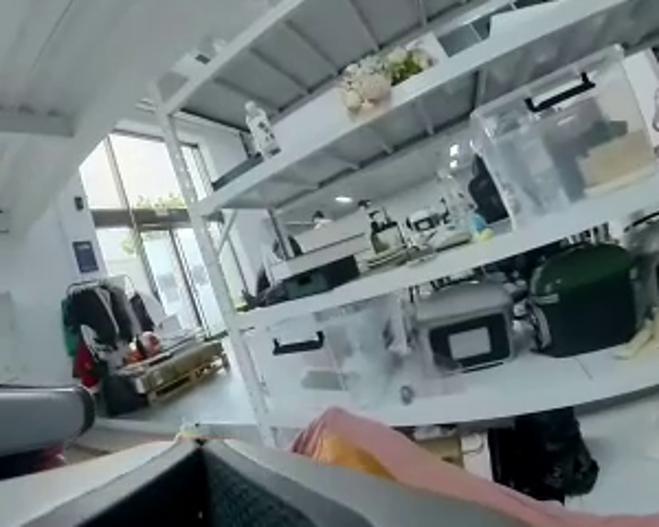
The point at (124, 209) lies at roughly 14.9 feet from the camera.
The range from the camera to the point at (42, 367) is 8.6 feet.
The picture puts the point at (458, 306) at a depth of 3.4 feet.
